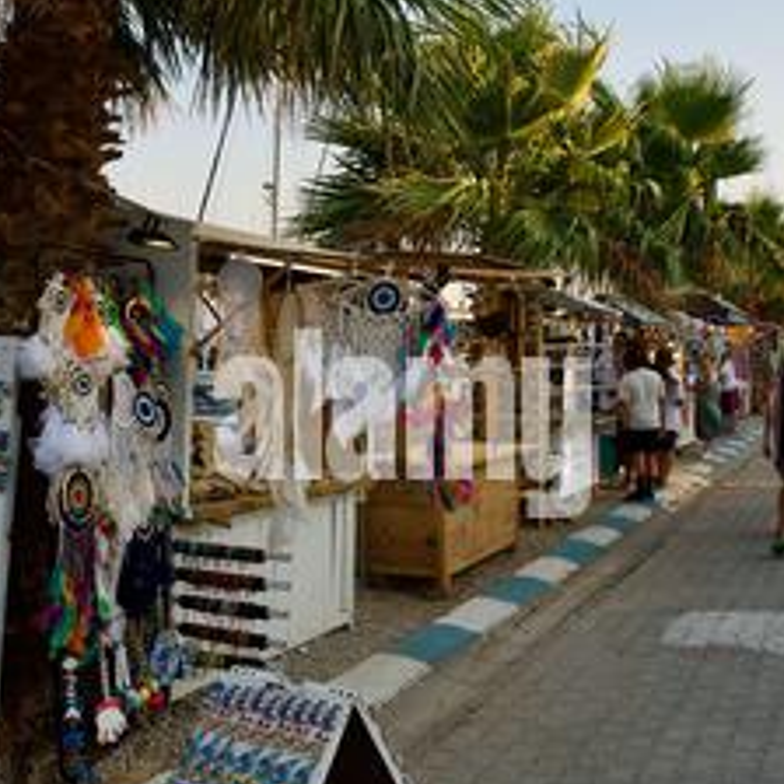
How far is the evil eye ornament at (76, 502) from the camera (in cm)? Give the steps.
Endpoints: (78, 469), (76, 528)
True span ≈ 21.8 cm
Span in the image = √((78 − 76)² + (528 − 469)²) = 59 px
Focal length ≈ 1250 px
Depth = focal length × true span / span in the image = 1250 × 21.8 / 59 = 461.9 cm
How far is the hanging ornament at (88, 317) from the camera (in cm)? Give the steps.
Endpoints: (85, 275), (85, 360)
True span ≈ 31.5 cm
Span in the image = 360 − 275 = 85 px
Depth = focal length × true span / span in the image = 1250 × 31.5 / 85 = 463.2 cm
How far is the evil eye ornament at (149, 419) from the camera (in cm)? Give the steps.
Endpoints: (152, 392), (152, 439)
True span ≈ 19.6 cm
Span in the image = 439 − 392 = 47 px
Depth = focal length × true span / span in the image = 1250 × 19.6 / 47 = 521.3 cm
